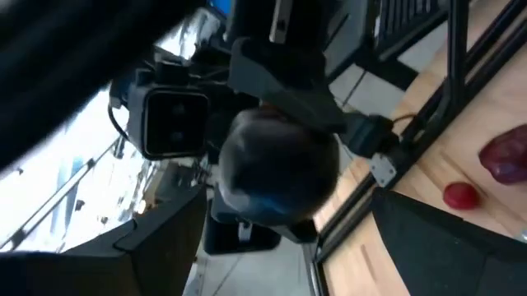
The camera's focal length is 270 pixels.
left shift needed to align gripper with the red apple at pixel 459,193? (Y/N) N.
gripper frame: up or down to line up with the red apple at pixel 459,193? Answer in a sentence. It's down.
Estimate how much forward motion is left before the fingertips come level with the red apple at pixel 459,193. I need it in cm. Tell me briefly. Close to 26.0 cm.
